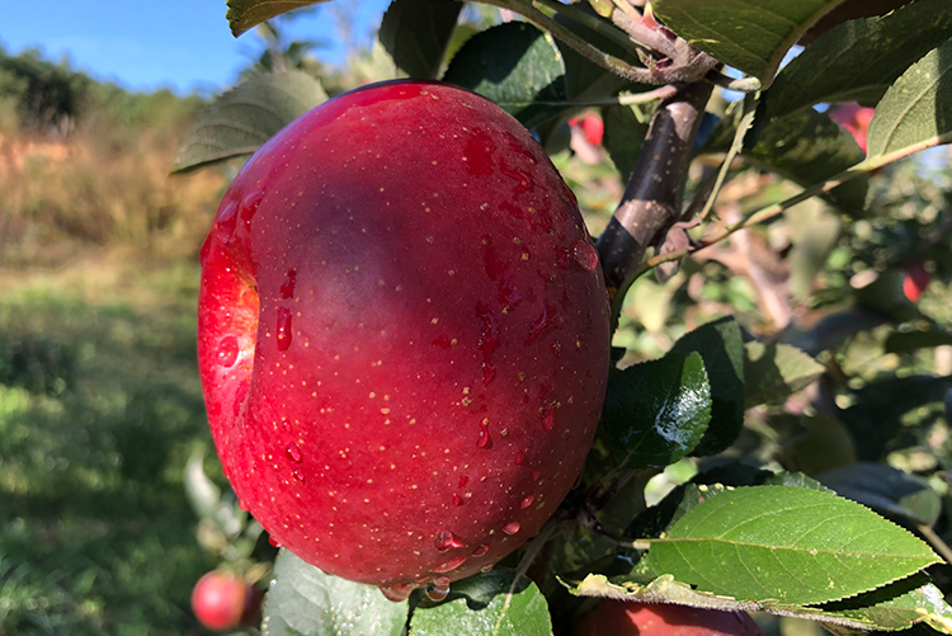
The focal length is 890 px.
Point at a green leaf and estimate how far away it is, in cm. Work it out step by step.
Position in the image: (786, 547)
Endpoints: (651, 545), (931, 550)
Size in pixels = √((931 - 651)² + (550 - 545)²) = 280 px
Real size ≈ 5.2 cm
Depth = focal length · real size / size in pixels = 890 · 5.2 / 280 = 16.5 cm
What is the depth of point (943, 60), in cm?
17.4
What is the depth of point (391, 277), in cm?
15.4
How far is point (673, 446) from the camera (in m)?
0.19
